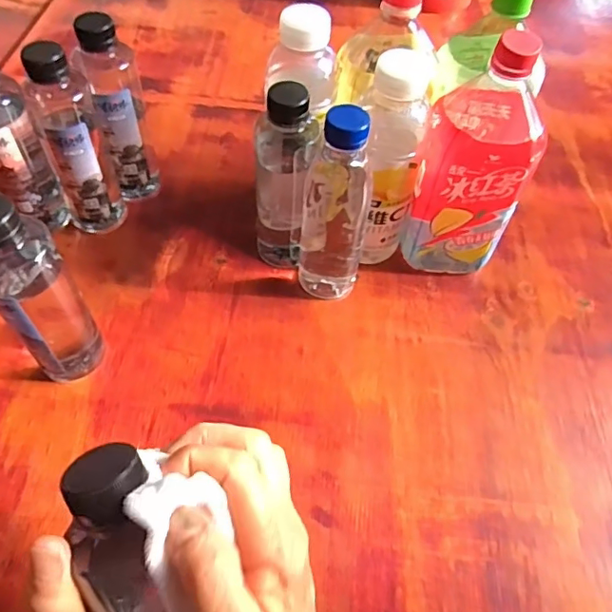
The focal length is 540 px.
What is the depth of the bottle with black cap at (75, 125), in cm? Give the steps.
Endpoints: (39, 39), (103, 232)
Real span: about 18.2 cm
Span in pixels = sqrt((103 - 39)^2 + (232 - 39)^2) = 203 px
Distance = focal length * real span / span in pixels = 540 * 18.2 / 203 = 48.4 cm
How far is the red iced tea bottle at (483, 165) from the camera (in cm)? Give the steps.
Endpoints: (514, 28), (452, 273)
Real span: about 21.8 cm
Span in pixels = sqrt((514 - 452)^2 + (273 - 28)^2) = 253 px
Distance = focal length * real span / span in pixels = 540 * 21.8 / 253 = 46.5 cm
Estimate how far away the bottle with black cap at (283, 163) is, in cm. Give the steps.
Endpoints: (298, 82), (265, 263)
Real span: about 16.0 cm
Span in pixels = sqrt((298 - 265)^2 + (263 - 82)^2) = 184 px
Distance = focal length * real span / span in pixels = 540 * 16.0 / 184 = 47.0 cm
